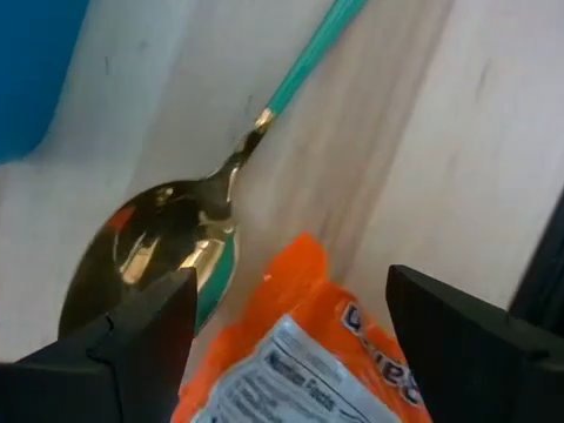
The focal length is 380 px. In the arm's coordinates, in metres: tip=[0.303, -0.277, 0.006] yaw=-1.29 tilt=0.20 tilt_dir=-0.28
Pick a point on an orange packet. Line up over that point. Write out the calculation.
Orange packet: pixel (297, 351)
Spot straight below the gripper: (293, 281)
Error right in the picture ≈ -0.002 m
Error up in the picture ≈ -0.012 m
Picture right, in the arm's axes = (cos(yaw), sin(yaw)) = (cos(-1.29), sin(-1.29)) = (0.277, -0.961)
Picture up, in the arm's axes = (-sin(yaw), cos(yaw)) = (0.961, 0.277)
Move = error right × picture right + error up × picture up = -0.002 × (0.277, -0.961) + (-0.012) × (0.961, 0.277) = (-0.012, -0.001) m
Target = tip + move = (0.303, -0.277) + (-0.012, -0.001) = (0.291, -0.278) m
Distance to move = √((-0.012)² + (-0.001)²) = 0.012 m
Lined up before the move (within 0.02 m)? 0.012 < 0.02, so yes
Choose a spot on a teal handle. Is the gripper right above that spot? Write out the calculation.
Teal handle: pixel (300, 73)
Spot straight below the gripper: (293, 281)
Error right in the picture ≈ 0.005 m
Error up in the picture ≈ 0.061 m
Picture right, in the arm's axes = (cos(yaw), sin(yaw)) = (cos(-1.29), sin(-1.29)) = (0.277, -0.961)
Picture up, in the arm's axes = (-sin(yaw), cos(yaw)) = (0.961, 0.277)
Move = error right × picture right + error up × picture up = 0.005 × (0.277, -0.961) + 0.061 × (0.961, 0.277) = (0.060, 0.012) m
Target = tip + move = (0.303, -0.277) + (0.060, 0.012) = (0.363, -0.265) m
Distance to move = √(0.060² + 0.012²) = 0.061 m
Lined up (within 0.02 m)? 0.061 ≥ 0.02, so no
